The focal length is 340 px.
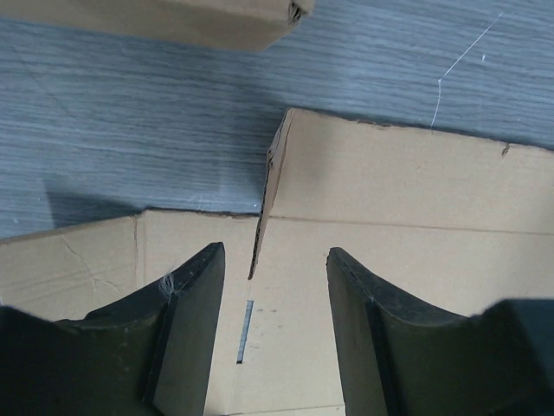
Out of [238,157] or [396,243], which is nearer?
[238,157]

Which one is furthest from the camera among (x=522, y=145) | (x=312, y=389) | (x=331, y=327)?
(x=312, y=389)

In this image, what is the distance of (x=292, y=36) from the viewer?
145mm

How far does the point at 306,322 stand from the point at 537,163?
176 millimetres

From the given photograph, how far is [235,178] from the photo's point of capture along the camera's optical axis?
172mm

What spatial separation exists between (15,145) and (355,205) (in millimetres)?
167

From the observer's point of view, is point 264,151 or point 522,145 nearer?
point 264,151

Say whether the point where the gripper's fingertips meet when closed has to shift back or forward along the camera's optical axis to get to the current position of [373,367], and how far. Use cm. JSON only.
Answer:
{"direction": "back", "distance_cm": 7.3}

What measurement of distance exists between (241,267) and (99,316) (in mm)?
128

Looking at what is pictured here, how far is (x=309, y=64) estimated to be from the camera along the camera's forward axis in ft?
0.498

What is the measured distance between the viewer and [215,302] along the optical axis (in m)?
0.130

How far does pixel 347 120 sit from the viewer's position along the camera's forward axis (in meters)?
0.168

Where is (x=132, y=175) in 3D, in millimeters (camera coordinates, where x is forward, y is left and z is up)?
(161, 69, 16)

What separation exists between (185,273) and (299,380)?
19.5 centimetres

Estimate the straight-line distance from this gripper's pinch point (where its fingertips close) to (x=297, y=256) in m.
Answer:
0.056

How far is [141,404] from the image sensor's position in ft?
0.222

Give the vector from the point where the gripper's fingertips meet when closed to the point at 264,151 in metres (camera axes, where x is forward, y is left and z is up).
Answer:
(0.018, 0.004, 0.046)

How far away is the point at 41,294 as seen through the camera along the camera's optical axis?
0.172 m

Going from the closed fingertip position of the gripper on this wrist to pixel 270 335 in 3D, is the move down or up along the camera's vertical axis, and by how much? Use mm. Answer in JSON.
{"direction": "down", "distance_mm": 69}

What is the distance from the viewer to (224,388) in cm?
24.8

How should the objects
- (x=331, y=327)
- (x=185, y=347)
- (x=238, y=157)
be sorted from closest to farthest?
(x=185, y=347) → (x=238, y=157) → (x=331, y=327)

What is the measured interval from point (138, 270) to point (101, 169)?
6.0 cm

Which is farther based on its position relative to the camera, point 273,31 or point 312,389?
point 312,389

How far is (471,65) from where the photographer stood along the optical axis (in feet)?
0.545

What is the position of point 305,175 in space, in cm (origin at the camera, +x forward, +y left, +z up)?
(17.8, -1.5, 1.8)

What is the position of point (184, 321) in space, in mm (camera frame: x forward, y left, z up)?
(88, 24, -29)

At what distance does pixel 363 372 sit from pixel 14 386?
7.4 cm
